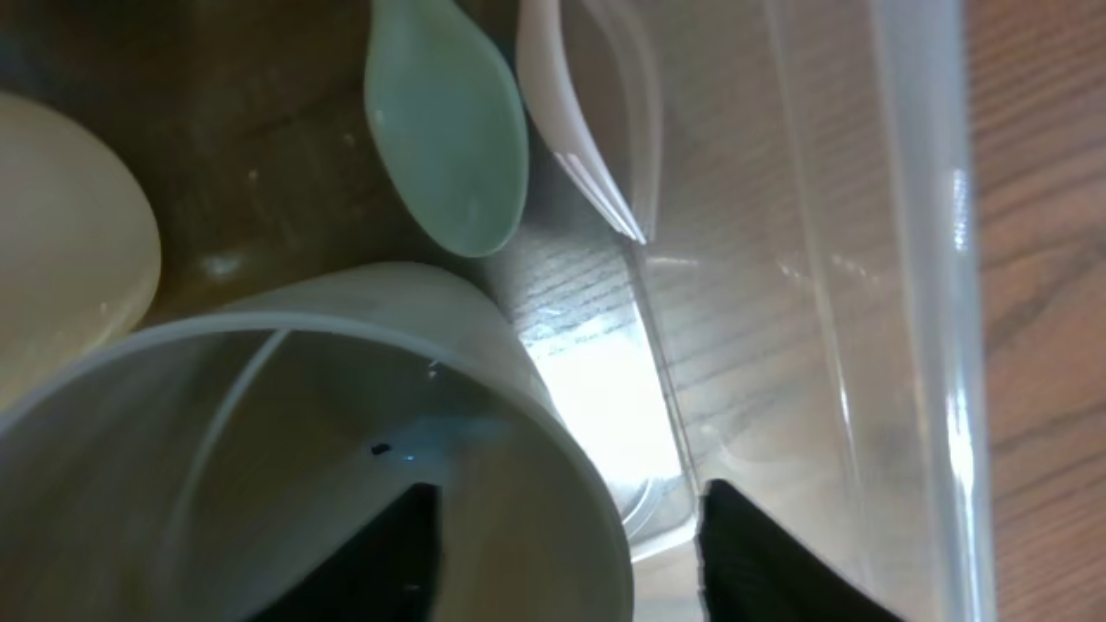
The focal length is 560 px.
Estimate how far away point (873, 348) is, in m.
0.164
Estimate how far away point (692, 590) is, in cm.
18.5
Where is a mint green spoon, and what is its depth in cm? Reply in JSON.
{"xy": [443, 106], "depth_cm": 11.9}
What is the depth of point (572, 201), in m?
0.139
